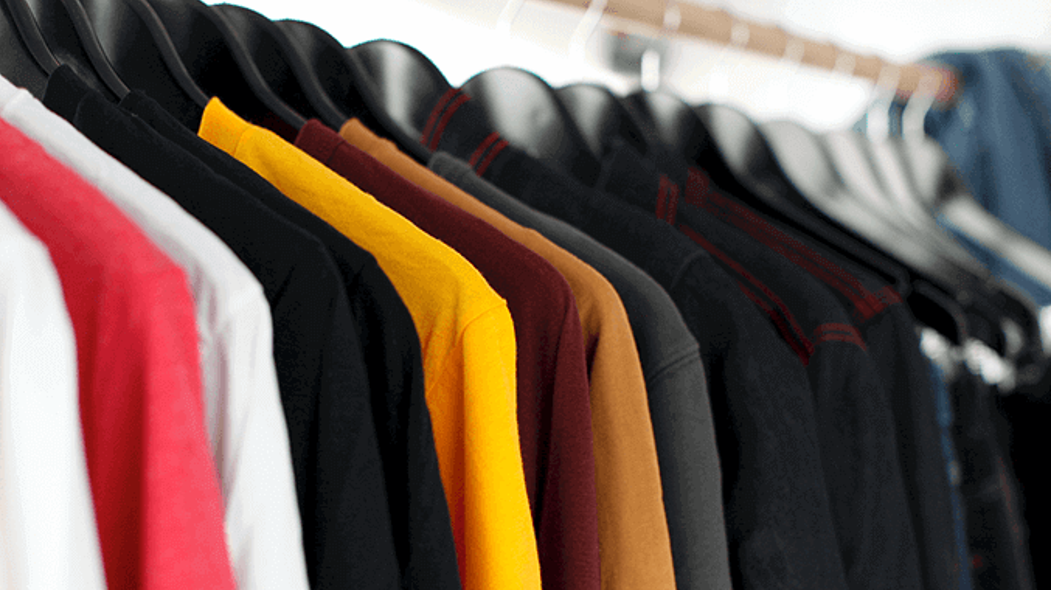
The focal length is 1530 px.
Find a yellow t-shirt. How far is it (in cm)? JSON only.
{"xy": [472, 491], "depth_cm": 69.4}
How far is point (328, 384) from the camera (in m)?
0.645
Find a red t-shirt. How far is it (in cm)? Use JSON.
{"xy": [140, 492], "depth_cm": 61.2}
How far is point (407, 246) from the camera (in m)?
0.714
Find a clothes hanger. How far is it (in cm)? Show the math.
Location: (922, 225)
Opposite edges: (829, 132), (1037, 337)
Size in pixels = √((1037 - 829)² + (337 - 132)²) = 292 px
Actual size ≈ 21.5 cm
Distance from the camera = focal length × actual size / size in pixels = 1530 × 21.5 / 292 = 112.7 cm
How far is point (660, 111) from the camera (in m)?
1.074
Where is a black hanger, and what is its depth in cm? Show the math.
Location: (753, 173)
Opposite edges: (638, 92), (908, 288)
Size in pixels = √((908 - 638)² + (288 - 92)²) = 334 px
Actual size ≈ 23.4 cm
Distance from the camera = focal length × actual size / size in pixels = 1530 × 23.4 / 334 = 107.2 cm
